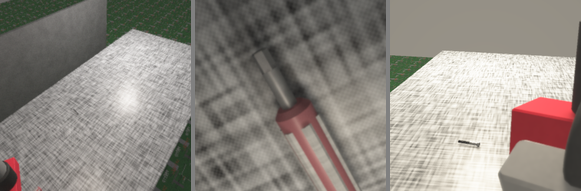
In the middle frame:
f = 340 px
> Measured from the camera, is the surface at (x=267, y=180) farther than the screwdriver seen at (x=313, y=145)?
yes
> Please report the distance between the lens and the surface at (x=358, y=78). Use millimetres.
175 millimetres
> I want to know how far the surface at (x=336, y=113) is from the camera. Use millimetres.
182 millimetres
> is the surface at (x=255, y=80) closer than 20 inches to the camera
yes
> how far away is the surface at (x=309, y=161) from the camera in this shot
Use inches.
6.6 inches
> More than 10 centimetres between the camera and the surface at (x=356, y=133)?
yes
